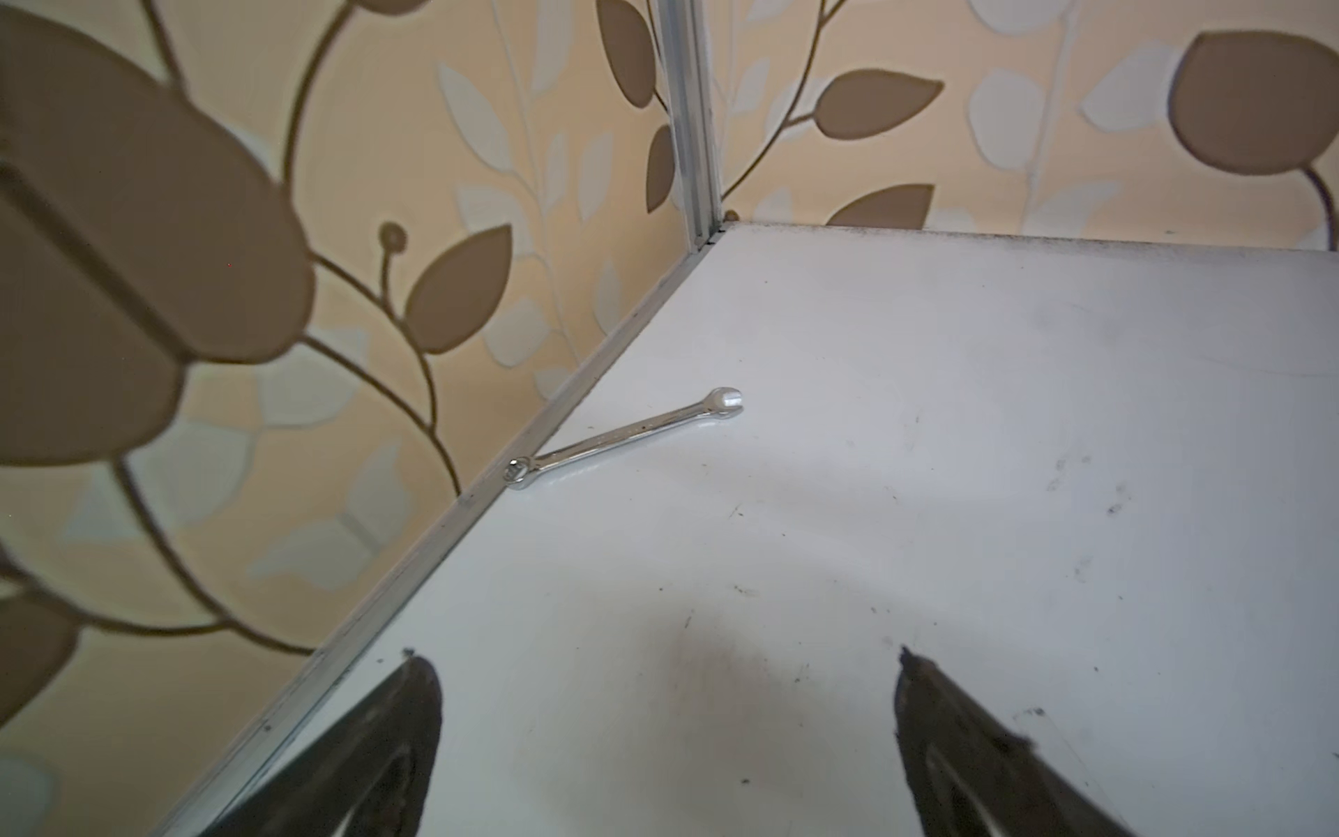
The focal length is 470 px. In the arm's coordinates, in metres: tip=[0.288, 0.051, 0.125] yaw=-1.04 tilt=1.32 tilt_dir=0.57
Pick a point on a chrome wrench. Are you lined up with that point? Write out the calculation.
Chrome wrench: pixel (623, 438)
Where the gripper would land if lowered vertically: (706, 820)
Error right in the image: about -0.044 m
Error up in the image: about 0.193 m
Image right, in the arm's axes = (cos(yaw), sin(yaw)) = (cos(-1.04), sin(-1.04)) = (0.506, -0.862)
Image up, in the arm's axes = (-sin(yaw), cos(yaw)) = (0.862, 0.506)
Move = error right * image right + error up * image up = -0.044 * (0.506, -0.862) + 0.193 * (0.862, 0.506) = (0.144, 0.136) m
Target = tip + move = (0.288, 0.051) + (0.144, 0.136) = (0.432, 0.187) m
Length of the move = sqrt(0.144^2 + 0.136^2) = 0.198 m
Lined up (within 0.02 m)? 0.198 >= 0.02, so no
